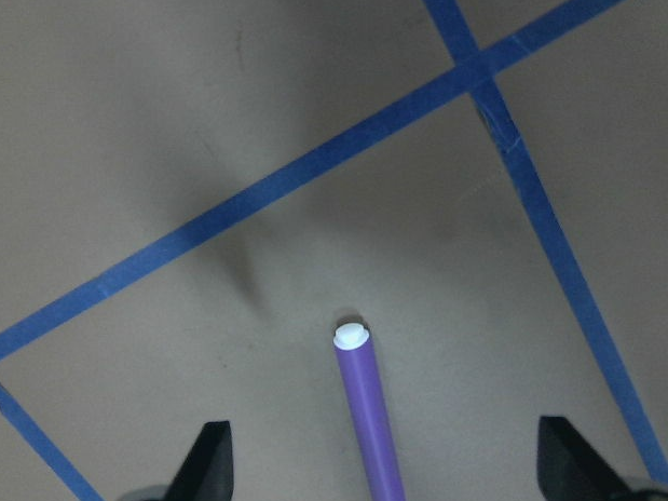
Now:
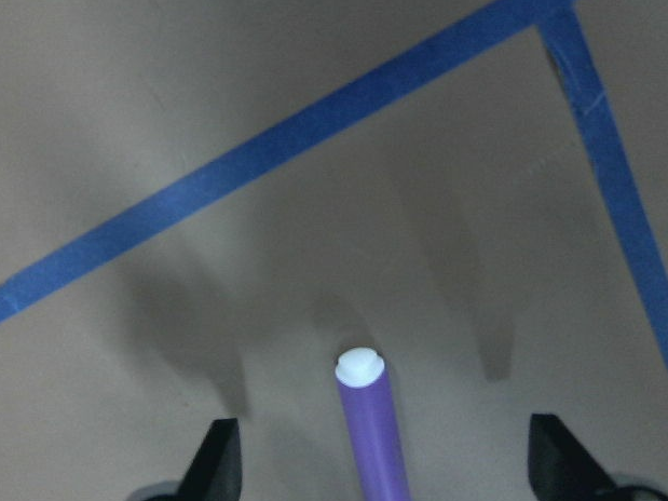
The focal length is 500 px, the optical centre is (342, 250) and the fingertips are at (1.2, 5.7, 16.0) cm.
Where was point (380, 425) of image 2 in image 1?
[366, 380]
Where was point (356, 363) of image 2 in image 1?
[349, 333]
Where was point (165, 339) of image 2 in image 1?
[212, 318]
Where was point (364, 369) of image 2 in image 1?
[354, 337]
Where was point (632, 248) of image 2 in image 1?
[551, 248]
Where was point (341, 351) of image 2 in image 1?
[338, 325]
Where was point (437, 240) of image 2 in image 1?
[406, 242]
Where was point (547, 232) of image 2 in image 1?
[486, 235]
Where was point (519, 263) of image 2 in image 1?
[467, 259]
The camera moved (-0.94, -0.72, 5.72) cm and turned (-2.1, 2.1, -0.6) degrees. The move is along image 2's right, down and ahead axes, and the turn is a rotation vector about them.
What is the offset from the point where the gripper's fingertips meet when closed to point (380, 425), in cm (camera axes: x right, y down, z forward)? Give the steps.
Same point in image 1: (366, 380)
Lens distortion: small
Corrected for the turn = (366, 380) rotated by (2.1, -2.1, 0.6) degrees = (346, 361)
Parallax in y = 361 - 425 = -64 px
Pixels from centre = 361 - 250 = 111 px
Depth = (focal length * move down - pixels from centre * move ahead) / parallax = (500 * (-0.72) - 111 * 5.72) / (-64) = (-360 - 634.92) / (-64) = -994.92 / (-64) = 15.5 cm
Right of the camera = (x - centre x) * depth / focal length = (380 - 342) * 15.5 / 500 = 1.2 cm
Down from the camera = (y - centre y) * depth / focal length = (425 - 250) * 15.5 / 500 = 5.4 cm
Offset = (right, down, depth) - fingertips = (1.2, 5.4, 15.5) - (1.2, 5.7, 16.0) = (0.0, -0.3, -0.5) cm
Between the fingers? yes
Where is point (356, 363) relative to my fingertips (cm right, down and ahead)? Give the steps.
Same point in image 1: (349, 333)
Lens distortion: small
Corrected for the turn = (349, 333) rotated by (2.1, -2.1, 0.6) degrees = (330, 314)
Parallax in y = 314 - 363 = -49 px
Pixels from centre = 314 - 250 = 64 px
Depth = (focal length * move down - pixels from centre * move ahead) / parallax = (500 * (-0.72) - 64 * 5.72) / (-49) = (-360 - 366.08) / (-49) = -726.08 / (-49) = 14.8 cm
Right of the camera = (x - centre x) * depth / focal length = (356 - 342) * 14.8 / 500 = 0.4 cm
Down from the camera = (y - centre y) * depth / focal length = (363 - 250) * 14.8 / 500 = 3.3 cm
Offset = (right, down, depth) - fingertips = (0.4, 3.3, 14.8) - (1.2, 5.7, 16.0) = (-0.8, -2.4, -1.2) cm
Between the fingers? no
